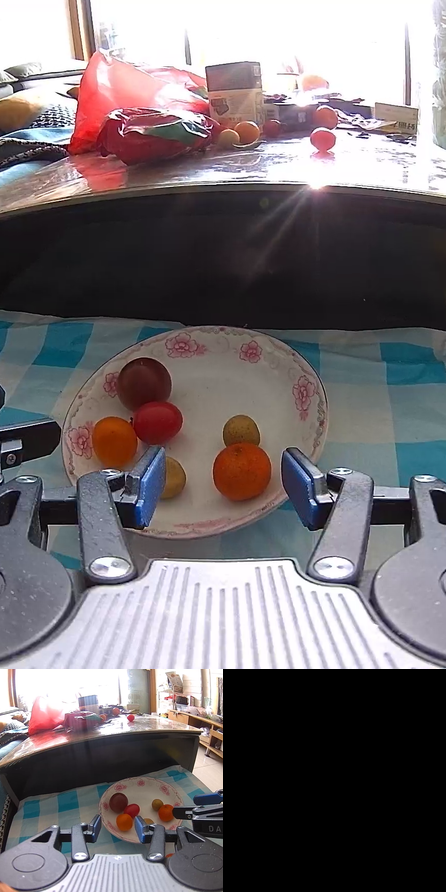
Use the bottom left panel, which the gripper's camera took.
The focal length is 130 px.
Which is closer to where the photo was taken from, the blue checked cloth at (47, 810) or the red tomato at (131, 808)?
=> red tomato
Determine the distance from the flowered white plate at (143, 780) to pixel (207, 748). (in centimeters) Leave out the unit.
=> 121.9
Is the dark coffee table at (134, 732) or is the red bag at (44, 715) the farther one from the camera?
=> red bag
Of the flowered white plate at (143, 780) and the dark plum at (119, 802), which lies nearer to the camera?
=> dark plum
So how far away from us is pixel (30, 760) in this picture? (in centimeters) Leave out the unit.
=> 26.5
